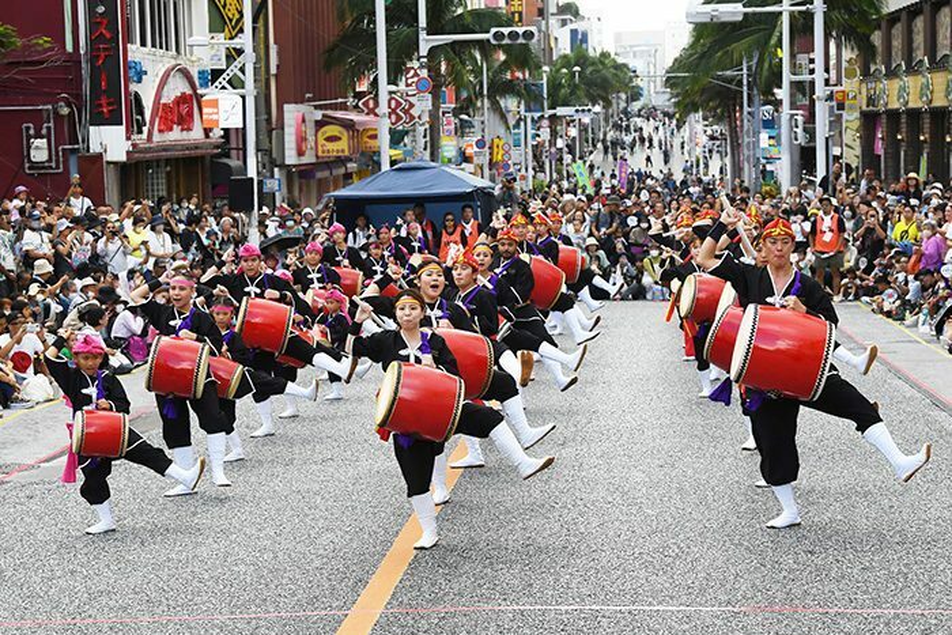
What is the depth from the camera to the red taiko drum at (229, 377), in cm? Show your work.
Opposite edges: (226, 358), (226, 399)
Physical span across the line of sight ≈ 30.7 cm
Apparent span = 399 - 358 = 41 px
Focal length ≈ 1810 px
Depth = focal length × physical span / apparent span = 1810 × 30.7 / 41 = 1355.3 cm
